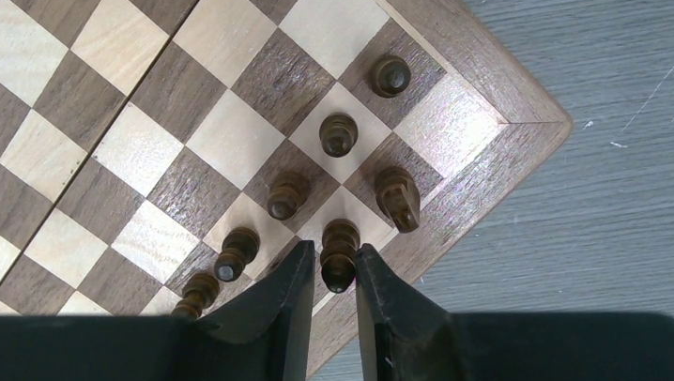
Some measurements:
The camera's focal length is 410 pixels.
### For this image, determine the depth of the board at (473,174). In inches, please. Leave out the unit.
6.6

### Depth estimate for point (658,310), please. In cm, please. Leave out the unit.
20.9

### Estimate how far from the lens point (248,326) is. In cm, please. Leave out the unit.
7.2

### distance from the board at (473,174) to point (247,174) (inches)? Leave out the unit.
3.7

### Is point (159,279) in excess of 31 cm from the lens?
No.

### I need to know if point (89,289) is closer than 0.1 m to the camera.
No.

